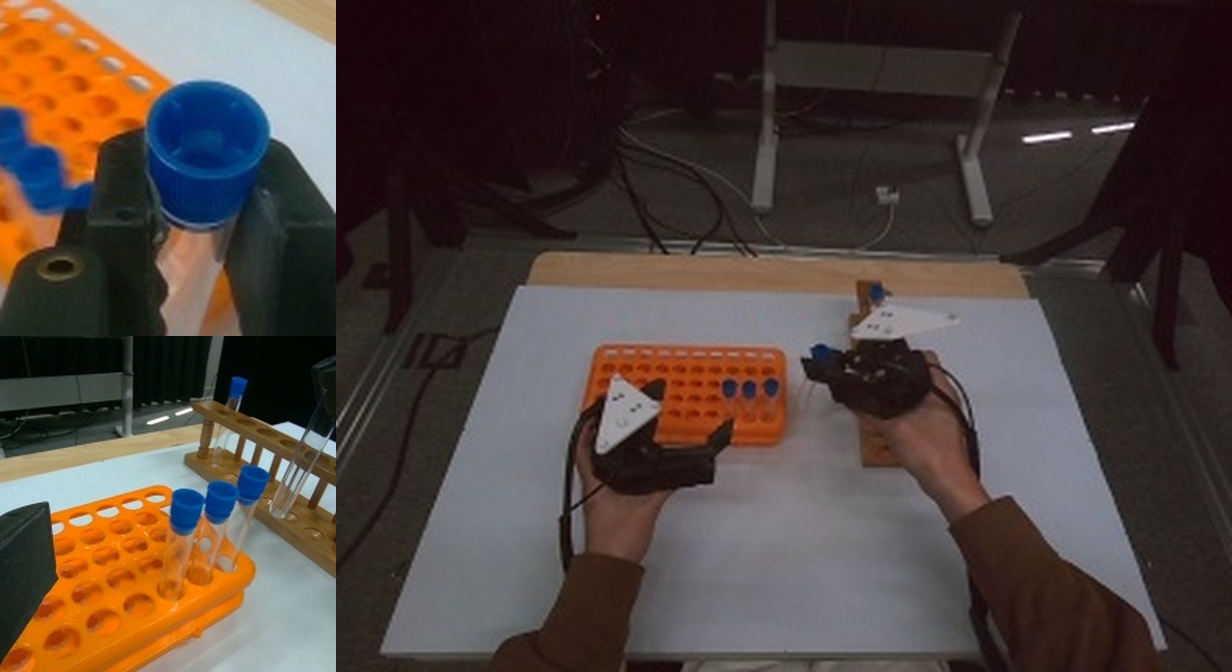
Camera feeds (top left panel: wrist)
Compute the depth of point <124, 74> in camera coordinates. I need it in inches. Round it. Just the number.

12

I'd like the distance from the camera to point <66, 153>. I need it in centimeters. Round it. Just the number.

26

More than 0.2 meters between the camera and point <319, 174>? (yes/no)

Yes

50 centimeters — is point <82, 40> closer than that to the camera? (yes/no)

Yes

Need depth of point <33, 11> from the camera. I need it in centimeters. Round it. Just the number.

35

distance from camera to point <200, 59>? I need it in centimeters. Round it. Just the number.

39

